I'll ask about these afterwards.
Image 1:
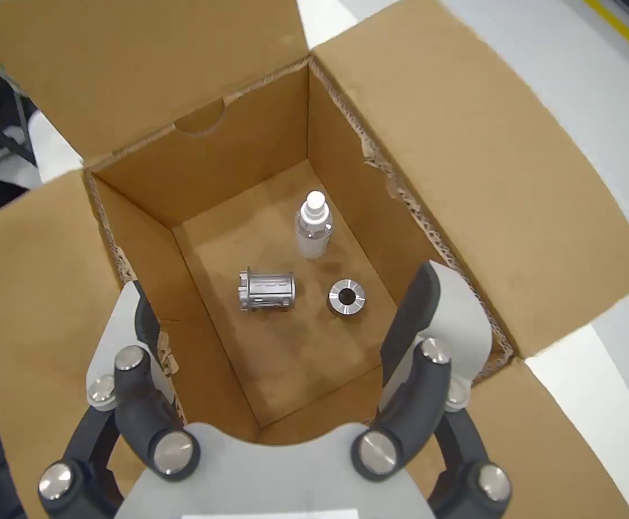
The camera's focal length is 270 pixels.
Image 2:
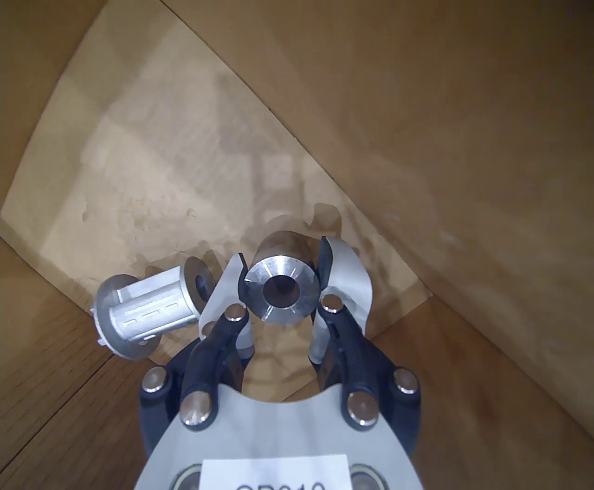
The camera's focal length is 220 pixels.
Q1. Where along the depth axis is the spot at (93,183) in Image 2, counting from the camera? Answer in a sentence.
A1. Measured from the camera, the spot at (93,183) in Image 2 is 147mm away.

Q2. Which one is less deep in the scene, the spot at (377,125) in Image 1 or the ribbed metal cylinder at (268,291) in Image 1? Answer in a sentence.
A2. Looking at the spot at (377,125) in Image 1 and the ribbed metal cylinder at (268,291) in Image 1, what sits nearer the lens is the spot at (377,125) in Image 1.

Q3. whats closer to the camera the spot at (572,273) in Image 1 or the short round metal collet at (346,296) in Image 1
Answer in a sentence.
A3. Between the spot at (572,273) in Image 1 and the short round metal collet at (346,296) in Image 1, the one that comes first in depth is the spot at (572,273) in Image 1.

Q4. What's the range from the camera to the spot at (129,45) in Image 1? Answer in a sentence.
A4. The z-distance from the camera to the spot at (129,45) in Image 1 is 185mm.

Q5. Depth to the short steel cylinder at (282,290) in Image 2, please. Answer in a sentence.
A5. The short steel cylinder at (282,290) in Image 2 lies at roughly 110mm from the camera.

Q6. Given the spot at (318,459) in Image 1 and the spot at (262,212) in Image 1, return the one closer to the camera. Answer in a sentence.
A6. Between the spot at (318,459) in Image 1 and the spot at (262,212) in Image 1, the one that comes first in depth is the spot at (318,459) in Image 1.

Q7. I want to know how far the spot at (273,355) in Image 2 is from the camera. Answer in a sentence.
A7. Measured from the camera, the spot at (273,355) in Image 2 is 190mm away.

